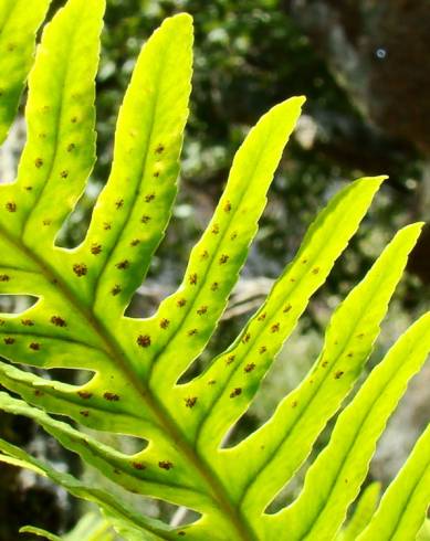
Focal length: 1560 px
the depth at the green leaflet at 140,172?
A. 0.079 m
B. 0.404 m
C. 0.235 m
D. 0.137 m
C
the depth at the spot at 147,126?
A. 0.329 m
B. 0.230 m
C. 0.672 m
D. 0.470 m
B
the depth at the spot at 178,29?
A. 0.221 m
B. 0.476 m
A
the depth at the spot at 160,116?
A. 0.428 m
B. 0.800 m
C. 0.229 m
C
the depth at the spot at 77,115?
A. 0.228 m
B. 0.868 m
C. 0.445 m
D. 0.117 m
A
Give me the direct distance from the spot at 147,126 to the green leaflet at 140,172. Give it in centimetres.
0.8 cm
